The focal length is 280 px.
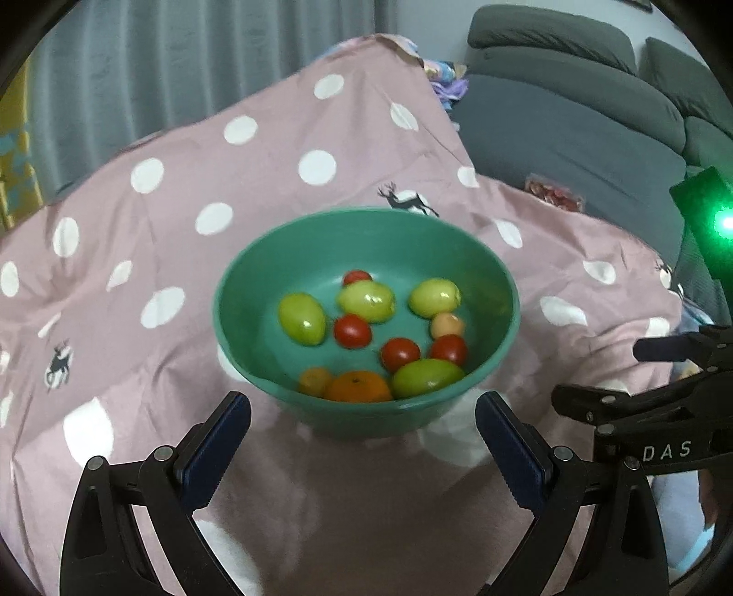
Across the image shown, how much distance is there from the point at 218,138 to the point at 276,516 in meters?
0.578

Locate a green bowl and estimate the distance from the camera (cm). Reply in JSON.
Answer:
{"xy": [504, 293], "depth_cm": 18.1}

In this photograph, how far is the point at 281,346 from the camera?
0.731ft

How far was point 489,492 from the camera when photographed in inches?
5.18

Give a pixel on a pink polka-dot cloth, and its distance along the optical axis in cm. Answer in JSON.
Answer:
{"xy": [274, 151], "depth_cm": 43.8}

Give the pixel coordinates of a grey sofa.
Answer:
(572, 119)

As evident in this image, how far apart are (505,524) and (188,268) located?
43.1 centimetres

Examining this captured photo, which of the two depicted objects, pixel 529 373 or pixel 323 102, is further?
pixel 323 102

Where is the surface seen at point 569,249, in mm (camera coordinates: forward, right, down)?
(399, 367, -113)

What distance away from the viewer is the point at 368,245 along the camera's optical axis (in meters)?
0.273

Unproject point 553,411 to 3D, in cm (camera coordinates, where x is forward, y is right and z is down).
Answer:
(17.0, 14.4, 7.5)

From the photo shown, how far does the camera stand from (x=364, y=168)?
45.3 centimetres

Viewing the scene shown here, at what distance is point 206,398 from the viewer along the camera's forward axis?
181mm

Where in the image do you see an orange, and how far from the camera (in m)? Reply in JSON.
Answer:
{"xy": [358, 388], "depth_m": 0.164}

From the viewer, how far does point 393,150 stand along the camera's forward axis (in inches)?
17.53

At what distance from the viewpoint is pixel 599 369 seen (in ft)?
0.633

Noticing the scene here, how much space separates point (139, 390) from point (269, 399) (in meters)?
0.116

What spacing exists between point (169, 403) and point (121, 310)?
0.763ft

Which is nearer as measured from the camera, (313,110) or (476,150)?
(313,110)

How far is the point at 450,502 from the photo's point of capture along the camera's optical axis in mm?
133

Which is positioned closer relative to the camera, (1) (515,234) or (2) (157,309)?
(2) (157,309)
